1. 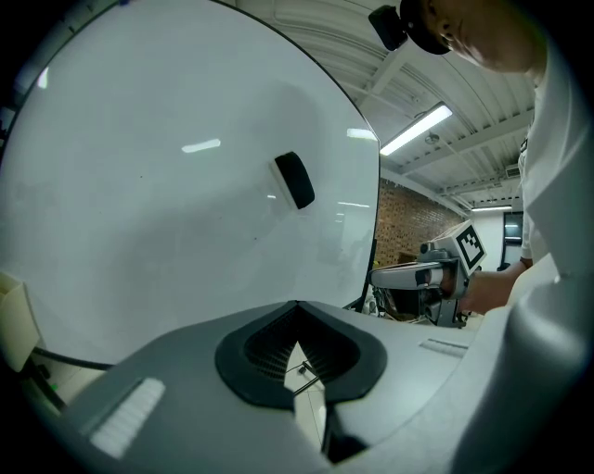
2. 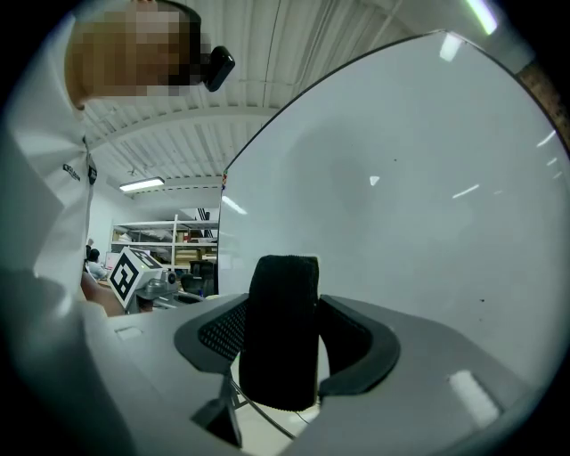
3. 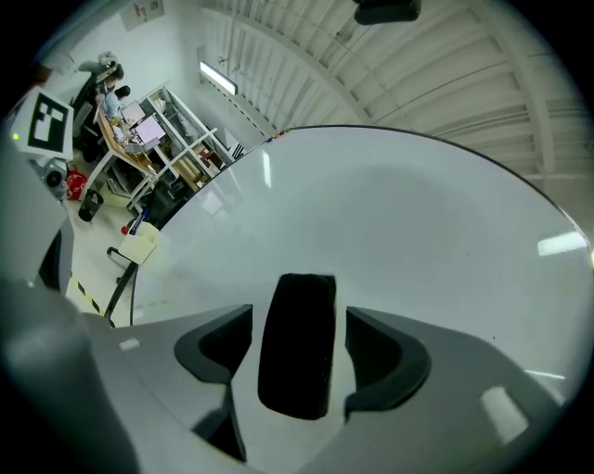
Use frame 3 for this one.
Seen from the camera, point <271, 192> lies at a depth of twenty-seven centimetres.
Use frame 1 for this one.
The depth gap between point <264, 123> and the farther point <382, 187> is two hundred forty centimetres.
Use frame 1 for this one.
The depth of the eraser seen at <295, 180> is twenty-seven centimetres.
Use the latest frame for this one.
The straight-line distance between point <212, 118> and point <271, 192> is four hundred three centimetres.
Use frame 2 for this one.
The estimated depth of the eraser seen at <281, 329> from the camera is nine centimetres.
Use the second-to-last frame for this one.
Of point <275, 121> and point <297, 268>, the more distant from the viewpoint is point <275, 121>.
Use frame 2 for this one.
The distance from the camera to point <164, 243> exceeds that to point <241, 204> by one hundred fifty-eight centimetres.
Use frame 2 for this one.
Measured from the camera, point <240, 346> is eight centimetres away.
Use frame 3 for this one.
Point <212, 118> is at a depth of two hundred forty-three centimetres.
